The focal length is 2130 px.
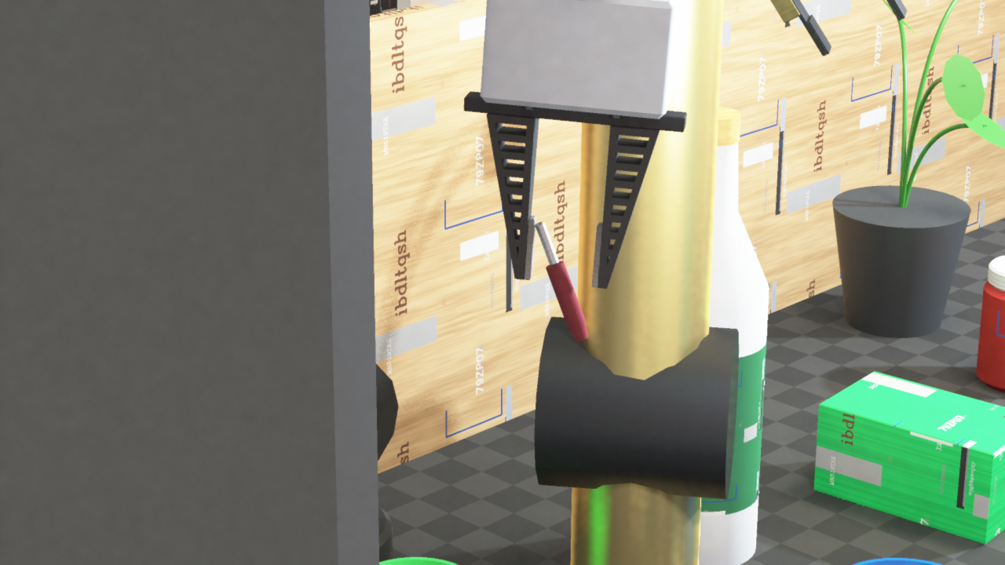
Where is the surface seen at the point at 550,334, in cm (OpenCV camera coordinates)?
(2.7, 3.0, 121.2)

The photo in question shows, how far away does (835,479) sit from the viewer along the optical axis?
1502 millimetres

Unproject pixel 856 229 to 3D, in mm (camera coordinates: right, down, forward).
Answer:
(293, -44, 1763)

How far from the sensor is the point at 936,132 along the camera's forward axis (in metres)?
2.554

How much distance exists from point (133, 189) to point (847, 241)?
106.1cm

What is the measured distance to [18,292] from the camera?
887 millimetres

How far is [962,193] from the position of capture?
2.631 meters

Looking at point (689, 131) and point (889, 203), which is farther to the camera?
point (889, 203)

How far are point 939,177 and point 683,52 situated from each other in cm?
151.0

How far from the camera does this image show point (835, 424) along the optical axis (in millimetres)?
1489

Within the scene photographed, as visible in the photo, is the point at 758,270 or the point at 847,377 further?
the point at 847,377

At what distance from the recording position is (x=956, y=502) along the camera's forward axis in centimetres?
144.3

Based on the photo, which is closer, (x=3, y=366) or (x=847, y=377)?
(x=3, y=366)

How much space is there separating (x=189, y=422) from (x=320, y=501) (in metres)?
0.077

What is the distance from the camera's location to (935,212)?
177.9cm

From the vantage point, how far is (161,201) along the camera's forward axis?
0.797m

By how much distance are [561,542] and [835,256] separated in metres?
1.100

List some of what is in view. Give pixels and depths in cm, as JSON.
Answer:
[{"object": "box", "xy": [915, 455], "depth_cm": 145.4}]
